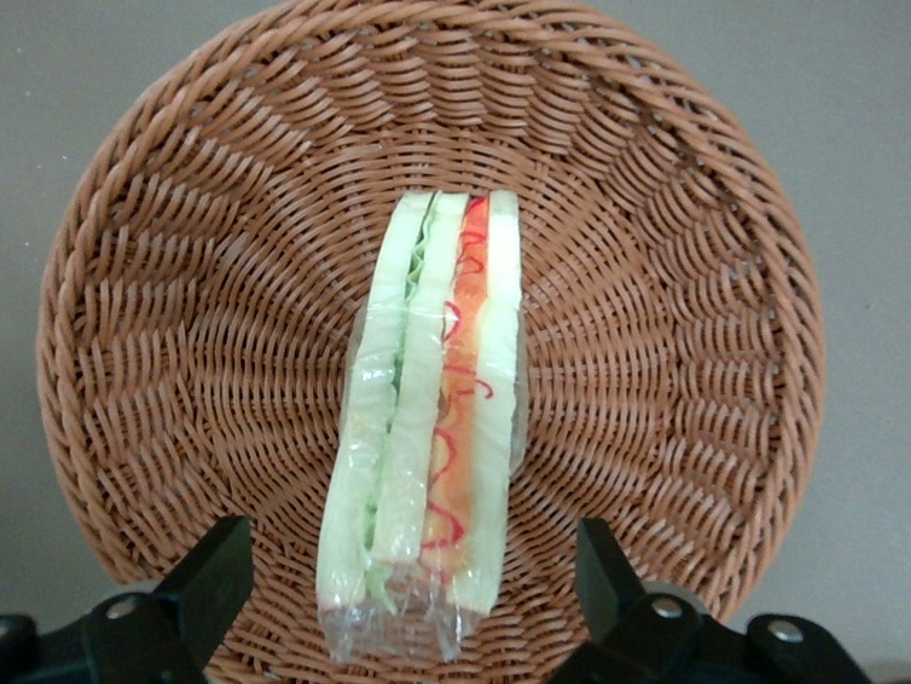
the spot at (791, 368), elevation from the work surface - 6.1 cm
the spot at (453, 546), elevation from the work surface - 12.3 cm
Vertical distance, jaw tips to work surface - 10.2 cm
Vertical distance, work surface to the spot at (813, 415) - 5.9 cm
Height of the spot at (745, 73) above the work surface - 0.0 cm
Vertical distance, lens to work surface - 25.4 cm
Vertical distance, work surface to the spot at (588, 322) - 1.8 cm
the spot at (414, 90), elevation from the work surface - 2.8 cm
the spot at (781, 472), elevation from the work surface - 6.1 cm
